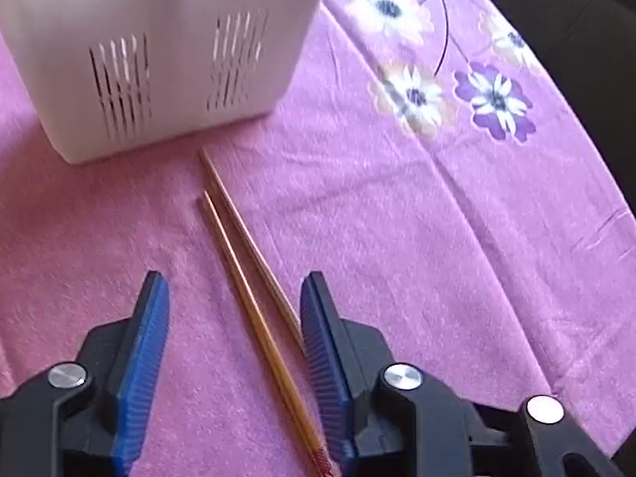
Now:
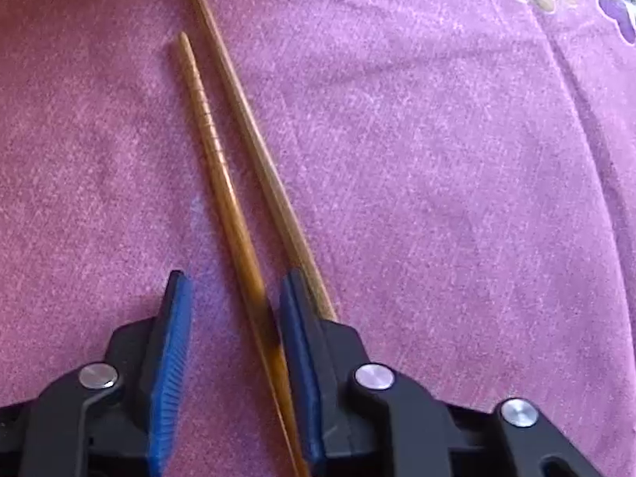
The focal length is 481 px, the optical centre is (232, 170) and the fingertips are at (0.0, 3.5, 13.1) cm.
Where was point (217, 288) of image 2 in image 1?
[240, 330]
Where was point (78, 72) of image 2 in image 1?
[145, 217]
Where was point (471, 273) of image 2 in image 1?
[390, 308]
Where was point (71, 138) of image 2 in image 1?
[148, 256]
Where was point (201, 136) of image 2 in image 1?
[222, 249]
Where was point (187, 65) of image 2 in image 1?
[209, 209]
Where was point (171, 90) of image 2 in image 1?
[202, 225]
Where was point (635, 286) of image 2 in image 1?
[520, 303]
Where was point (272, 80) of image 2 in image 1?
[258, 213]
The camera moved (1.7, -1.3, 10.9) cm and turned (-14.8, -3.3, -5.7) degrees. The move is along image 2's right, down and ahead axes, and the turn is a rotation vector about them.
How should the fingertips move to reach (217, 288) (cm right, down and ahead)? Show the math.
In image 1: (240, 330)
Lens distortion: too large to triangulate
Depth by eye ≈ 13.1 cm
Right of the camera = (x − centre x) × depth ÷ focal length = (217 − 232) × 13.1 ÷ 481 = -0.4 cm
Down from the camera = (y − centre y) × depth ÷ focal length = (288 − 170) × 13.1 ÷ 481 = 3.2 cm
From the fingertips = (right, down, depth) − fingertips = (-0.4, 3.2, 13.1) − (0.0, 3.5, 13.1) = (-0.4, -0.3, 0.0) cm
Between the fingers? yes
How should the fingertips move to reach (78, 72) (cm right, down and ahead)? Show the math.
In image 1: (145, 217)
Lens distortion: small
Corrected for the turn = (145, 217) rotated by (14.8, 3.3, 5.7) degrees = (175, 85)
Disparity in x = 175 − 78 = 97 px
Pixels from centre = 175 − 232 = -57 px
Depth = (focal length × move right − pixels from centre × move ahead) ÷ disparity = (481 × 1.7 − (-57) × 10.9) ÷ 97 = (817.7 − (-621.3)) ÷ 97 = 1439 ÷ 97 = 14.8 cm
Right of the camera ≈ -5.0 cm
Down from the camera ≈ -3.2 cm
From the fingertips = (right, down, depth) − fingertips = (-5.0, -3.2, 14.8) − (0.0, 3.5, 13.1) = (-5.0, -6.7, 1.7) cm
Between the fingers? no
